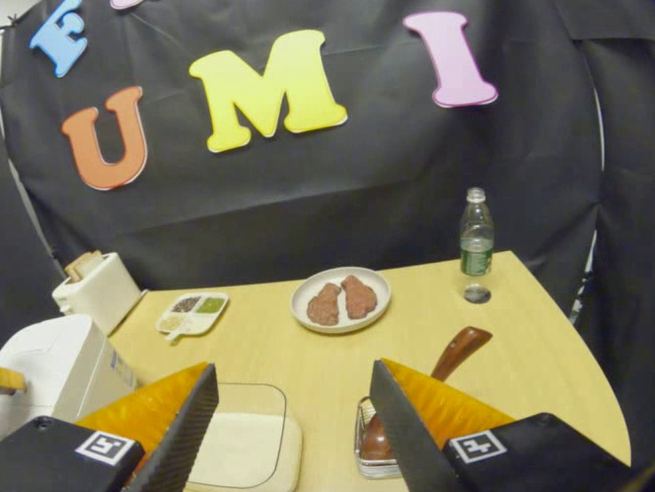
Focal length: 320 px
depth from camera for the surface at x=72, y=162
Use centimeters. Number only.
69.3
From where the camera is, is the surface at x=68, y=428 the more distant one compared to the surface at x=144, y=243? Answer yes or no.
No.
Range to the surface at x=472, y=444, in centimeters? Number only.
6.9
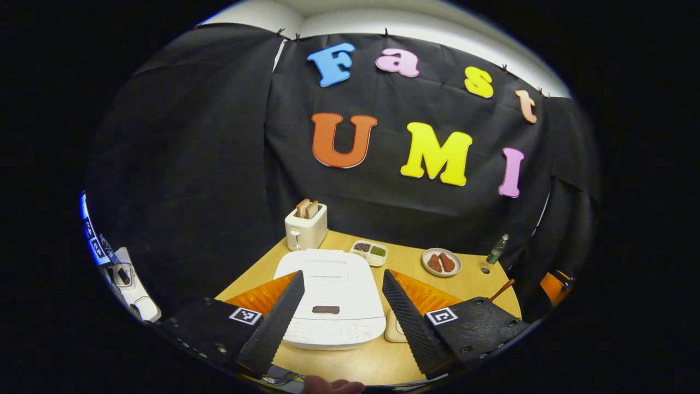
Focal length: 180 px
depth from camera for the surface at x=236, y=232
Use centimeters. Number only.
77.0
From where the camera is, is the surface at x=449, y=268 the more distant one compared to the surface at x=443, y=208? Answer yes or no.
No.
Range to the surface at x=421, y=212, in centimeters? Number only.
79.4
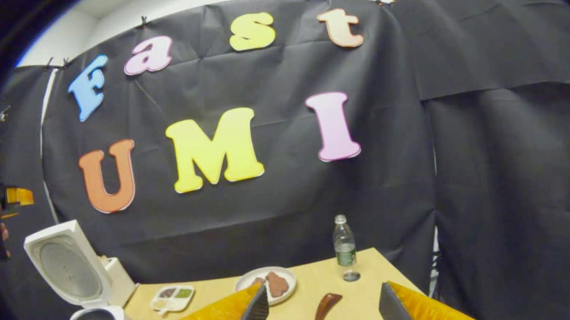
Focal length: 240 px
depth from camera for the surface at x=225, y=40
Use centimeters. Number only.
90.0
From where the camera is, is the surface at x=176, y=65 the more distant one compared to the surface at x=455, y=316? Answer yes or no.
Yes.
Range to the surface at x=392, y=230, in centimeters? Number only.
88.2
